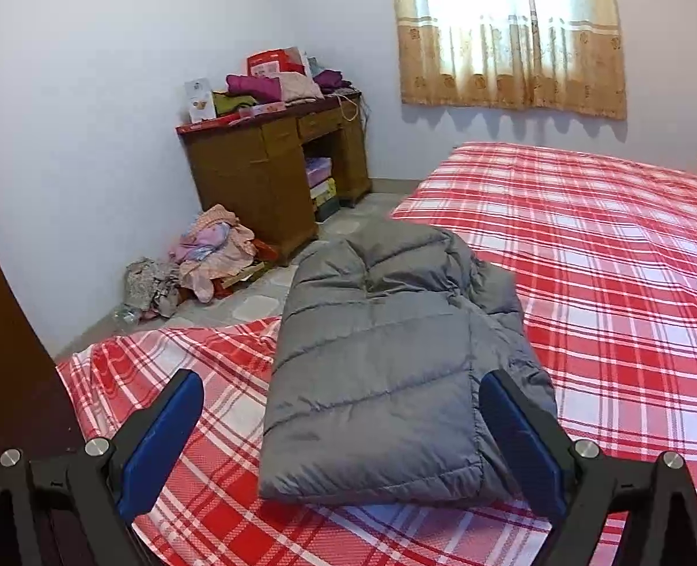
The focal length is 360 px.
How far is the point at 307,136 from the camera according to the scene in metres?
1.758

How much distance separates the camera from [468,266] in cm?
40.9

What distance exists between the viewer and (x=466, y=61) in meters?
1.730

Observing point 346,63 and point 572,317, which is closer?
point 572,317

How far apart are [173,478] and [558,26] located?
2.368 meters

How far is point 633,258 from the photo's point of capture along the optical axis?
49.6cm

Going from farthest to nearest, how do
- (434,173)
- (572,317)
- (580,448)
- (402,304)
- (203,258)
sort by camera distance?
(203,258)
(434,173)
(572,317)
(402,304)
(580,448)

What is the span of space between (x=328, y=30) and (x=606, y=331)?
247.5 centimetres

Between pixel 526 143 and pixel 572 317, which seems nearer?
pixel 572 317

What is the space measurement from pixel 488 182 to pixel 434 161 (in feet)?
4.864

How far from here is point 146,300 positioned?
1463mm

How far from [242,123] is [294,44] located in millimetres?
1250

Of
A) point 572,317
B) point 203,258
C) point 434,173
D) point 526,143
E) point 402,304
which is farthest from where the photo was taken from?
point 526,143

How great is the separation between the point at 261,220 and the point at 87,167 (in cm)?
90.6

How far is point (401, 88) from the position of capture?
6.581ft

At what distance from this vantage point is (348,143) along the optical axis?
83.99 inches

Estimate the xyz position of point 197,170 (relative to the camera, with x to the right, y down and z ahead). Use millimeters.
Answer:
(-805, -598, 1717)

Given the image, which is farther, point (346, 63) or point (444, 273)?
point (346, 63)

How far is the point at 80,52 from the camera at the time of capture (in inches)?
38.71

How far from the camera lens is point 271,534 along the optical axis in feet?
0.758

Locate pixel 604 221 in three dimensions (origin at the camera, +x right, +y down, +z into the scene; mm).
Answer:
(559, -127, 620)

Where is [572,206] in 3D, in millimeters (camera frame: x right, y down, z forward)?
(528, -175, 702)

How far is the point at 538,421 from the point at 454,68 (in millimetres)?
2233
